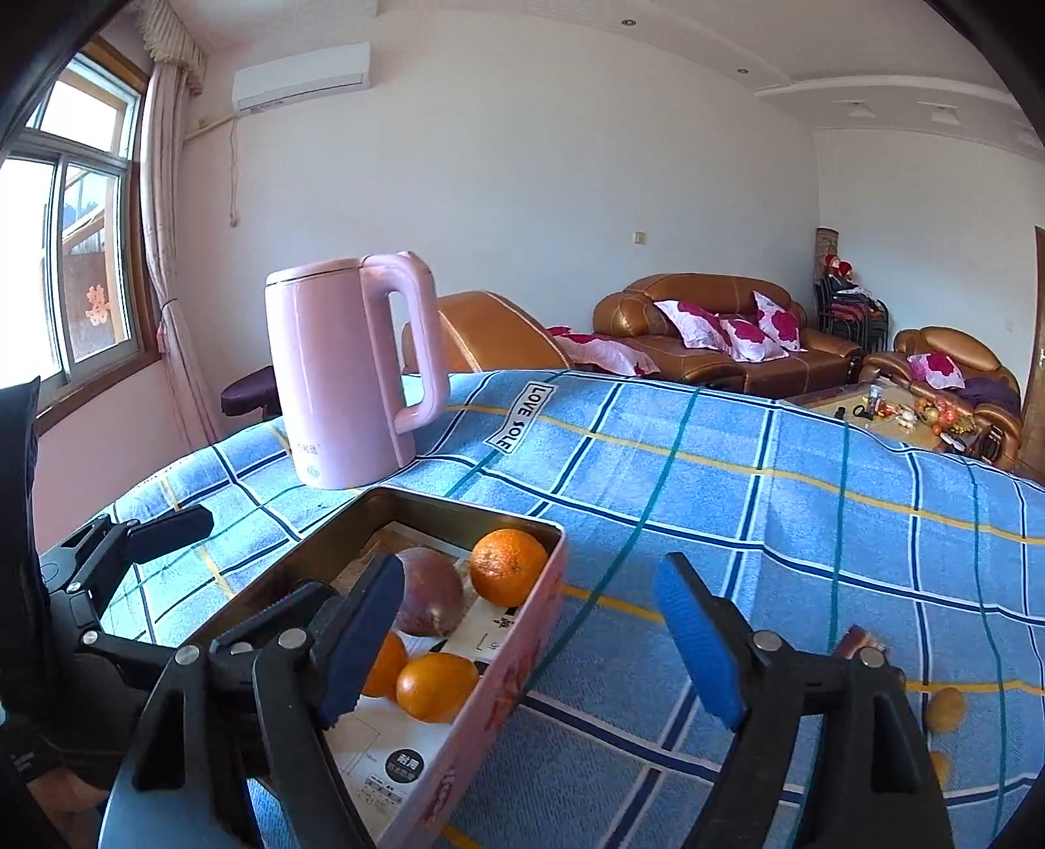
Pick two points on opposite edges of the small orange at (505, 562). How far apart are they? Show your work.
Real size ≈ 4.4 cm
Opposite edges: (487, 599), (522, 530)
Size in pixels = √((522 - 487)² + (599 - 530)²) = 77 px
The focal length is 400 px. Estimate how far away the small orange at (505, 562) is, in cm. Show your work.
Distance from the camera = focal length · real size / size in pixels = 400 · 4.4 / 77 = 22.9 cm
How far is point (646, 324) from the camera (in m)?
2.178
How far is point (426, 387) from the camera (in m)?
0.348
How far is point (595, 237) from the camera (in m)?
2.275
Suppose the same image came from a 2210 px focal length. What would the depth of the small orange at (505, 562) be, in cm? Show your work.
Distance from the camera = focal length · real size / size in pixels = 2210 · 4.4 / 77 = 126.3 cm
